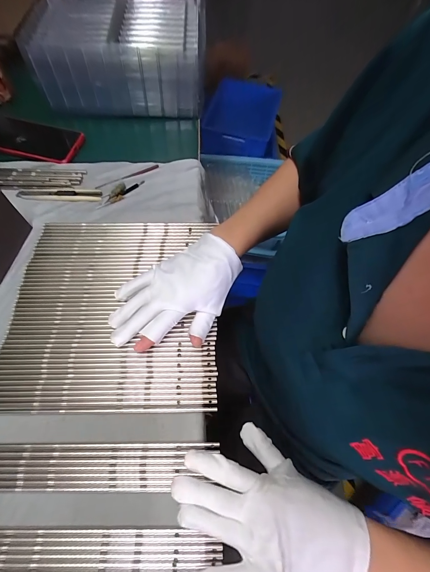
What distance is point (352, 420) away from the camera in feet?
0.69

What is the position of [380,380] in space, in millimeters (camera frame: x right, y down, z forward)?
(117, 70, 196)

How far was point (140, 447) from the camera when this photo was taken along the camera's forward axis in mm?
254

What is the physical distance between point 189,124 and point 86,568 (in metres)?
0.62

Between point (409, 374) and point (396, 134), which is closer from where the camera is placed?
point (409, 374)

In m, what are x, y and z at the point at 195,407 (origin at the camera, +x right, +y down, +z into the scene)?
(-0.023, 0.134, 0.278)

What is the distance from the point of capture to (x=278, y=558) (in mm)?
205

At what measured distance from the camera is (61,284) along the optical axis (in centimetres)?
33.5

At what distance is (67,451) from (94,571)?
0.10 metres

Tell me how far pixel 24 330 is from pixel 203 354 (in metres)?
0.22

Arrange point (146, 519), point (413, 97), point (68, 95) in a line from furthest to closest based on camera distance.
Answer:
point (68, 95) → point (146, 519) → point (413, 97)

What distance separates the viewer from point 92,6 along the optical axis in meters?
0.45

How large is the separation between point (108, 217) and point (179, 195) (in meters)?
0.11

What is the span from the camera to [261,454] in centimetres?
26.3

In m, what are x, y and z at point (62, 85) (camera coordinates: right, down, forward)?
(-0.243, -0.311, 0.431)

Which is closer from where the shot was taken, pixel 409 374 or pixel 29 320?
pixel 409 374

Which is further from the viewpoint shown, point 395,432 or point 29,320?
point 29,320

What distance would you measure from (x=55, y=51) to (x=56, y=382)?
18.02 inches

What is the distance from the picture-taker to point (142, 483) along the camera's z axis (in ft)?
0.79

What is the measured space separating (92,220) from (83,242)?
0.04 meters

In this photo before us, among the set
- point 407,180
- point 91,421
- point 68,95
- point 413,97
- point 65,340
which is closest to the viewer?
point 407,180

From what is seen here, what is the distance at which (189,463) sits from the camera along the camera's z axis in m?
0.24

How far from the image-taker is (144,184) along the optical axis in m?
0.43
